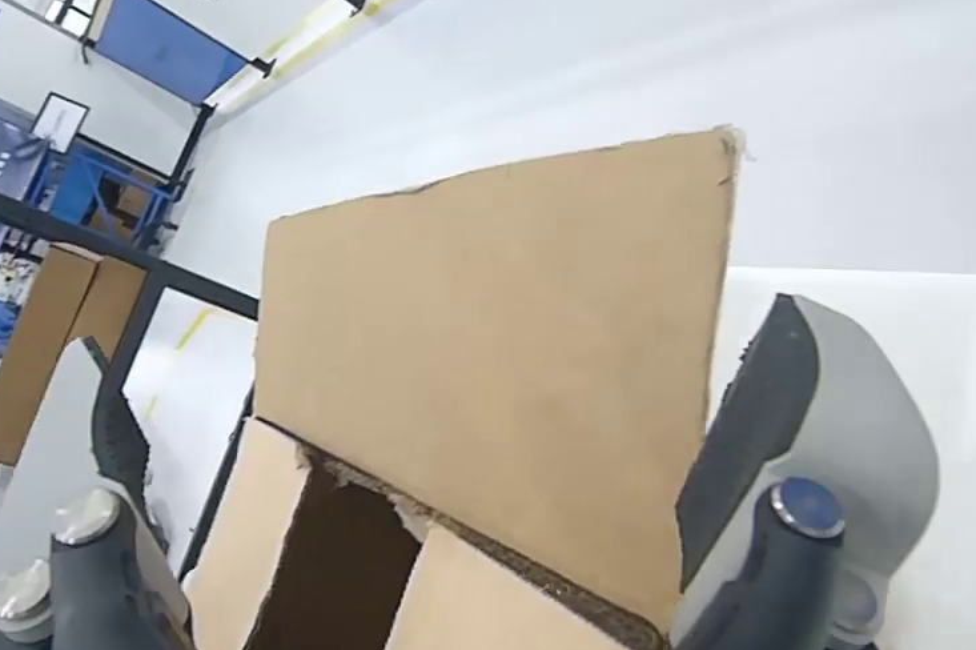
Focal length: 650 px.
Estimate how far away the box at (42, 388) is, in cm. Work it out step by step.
Actual size: about 28.8 cm
Edge pixels: (10, 463), (99, 257)
Size in pixels = sqrt((99 - 10)^2 + (463 - 257)^2) = 224 px
Distance from the camera = focal length * actual size / size in pixels = 650 * 28.8 / 224 = 83.6 cm
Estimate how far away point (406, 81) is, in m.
2.35
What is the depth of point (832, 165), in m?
0.96
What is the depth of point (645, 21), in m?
1.44
